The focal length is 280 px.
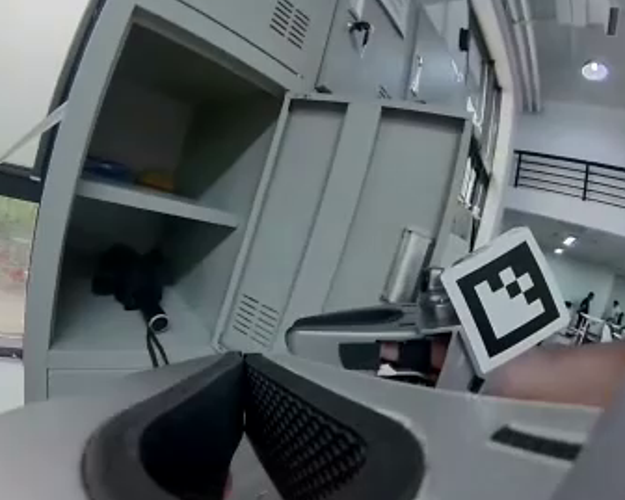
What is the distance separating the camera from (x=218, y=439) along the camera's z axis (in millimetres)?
87

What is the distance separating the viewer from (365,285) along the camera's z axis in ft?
1.169

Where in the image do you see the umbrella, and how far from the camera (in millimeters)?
(125, 287), 407 millimeters

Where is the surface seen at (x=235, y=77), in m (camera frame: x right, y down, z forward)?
(-0.112, -0.277, 0.385)

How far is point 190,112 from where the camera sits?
615 mm

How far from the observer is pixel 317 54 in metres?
0.394

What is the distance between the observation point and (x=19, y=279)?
657 millimetres

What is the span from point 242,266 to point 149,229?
40.9 cm

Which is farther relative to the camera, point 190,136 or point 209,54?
point 190,136

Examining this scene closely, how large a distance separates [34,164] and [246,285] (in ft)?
2.693

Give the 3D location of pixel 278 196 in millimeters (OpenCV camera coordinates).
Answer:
(-48, -78, 398)

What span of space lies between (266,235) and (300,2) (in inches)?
14.41

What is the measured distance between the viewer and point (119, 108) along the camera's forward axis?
486 mm

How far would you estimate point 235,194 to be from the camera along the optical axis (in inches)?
18.35

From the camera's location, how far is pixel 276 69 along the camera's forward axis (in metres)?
0.349

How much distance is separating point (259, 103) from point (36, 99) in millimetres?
762

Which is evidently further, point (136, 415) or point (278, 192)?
point (278, 192)
